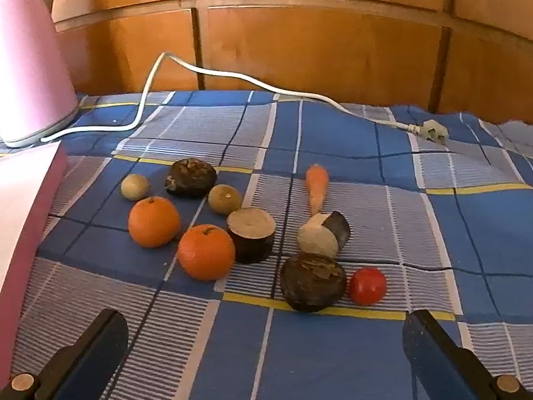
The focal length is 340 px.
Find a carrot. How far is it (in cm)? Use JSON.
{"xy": [315, 177], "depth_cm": 31.0}
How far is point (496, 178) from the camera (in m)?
0.288
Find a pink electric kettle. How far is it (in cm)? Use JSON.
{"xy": [25, 81], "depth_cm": 36.1}
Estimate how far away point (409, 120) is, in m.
0.446
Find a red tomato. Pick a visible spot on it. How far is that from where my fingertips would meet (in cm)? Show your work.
Where the fingertips would meet: at (266, 304), depth ≈ 12.9 cm
Red tomato: at (367, 289), depth ≈ 20.4 cm
Forward = object depth - fingertip depth = 20.4 - 12.9 = 7.5 cm
Right of the fingertips ≈ 6.5 cm
Down from the fingertips ≈ 1.3 cm
Total distance = √(forward² + right² + down²) = √(7.5² + 6.5² + 1.3²) = 10.0 cm
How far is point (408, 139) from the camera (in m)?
0.345
